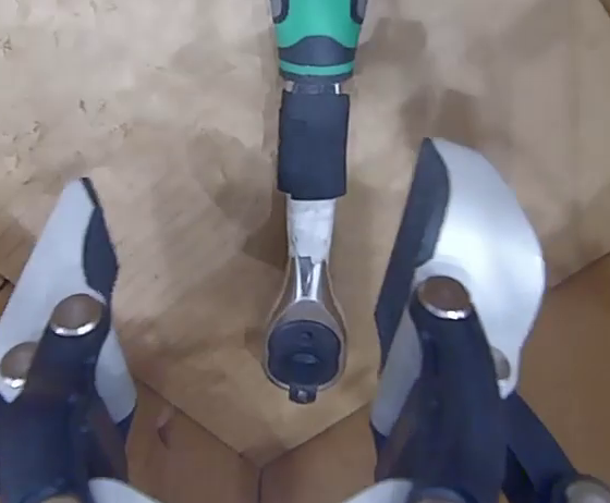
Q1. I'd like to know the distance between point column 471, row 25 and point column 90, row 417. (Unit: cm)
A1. About 14.2 centimetres.

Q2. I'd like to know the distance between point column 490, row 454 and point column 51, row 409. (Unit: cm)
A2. About 5.8 centimetres.

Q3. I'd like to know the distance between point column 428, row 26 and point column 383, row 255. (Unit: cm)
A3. About 8.4 centimetres.

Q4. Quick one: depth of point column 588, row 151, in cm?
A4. About 17.8 centimetres.

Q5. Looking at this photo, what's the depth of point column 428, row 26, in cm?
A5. About 15.2 centimetres.

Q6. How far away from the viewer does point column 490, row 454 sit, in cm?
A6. About 7.4 centimetres.

